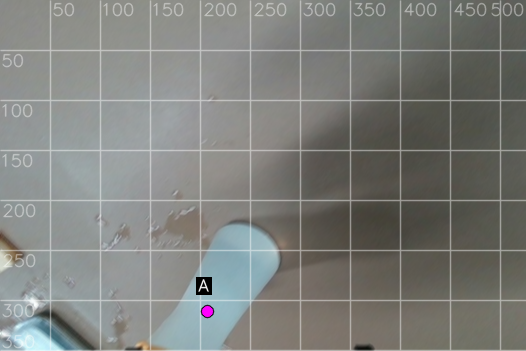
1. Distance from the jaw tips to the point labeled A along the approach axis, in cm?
approx. 9.9 cm
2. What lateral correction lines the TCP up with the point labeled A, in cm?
3.8 cm left
